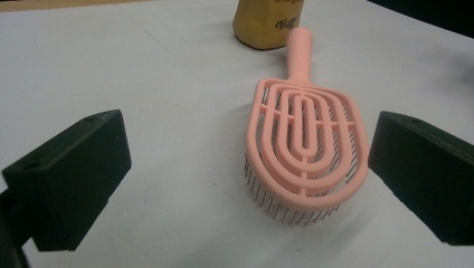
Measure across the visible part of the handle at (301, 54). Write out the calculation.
Real size ≈ 2.4 cm
Endpoints: (288, 54), (311, 55)
Size in the image = √((311 - 288)² + (55 - 54)²) = 23 px
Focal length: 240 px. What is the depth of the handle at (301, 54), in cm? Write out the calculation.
Depth = focal length × real size / size in the image = 240 × 2.4 / 23 = 25.0 cm
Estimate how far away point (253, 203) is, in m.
0.151
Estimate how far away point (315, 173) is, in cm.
13.6
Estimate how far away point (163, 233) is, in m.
0.131
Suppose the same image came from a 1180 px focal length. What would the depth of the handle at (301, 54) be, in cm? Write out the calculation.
Depth = focal length × real size / size in the image = 1180 × 2.4 / 23 = 123.1 cm
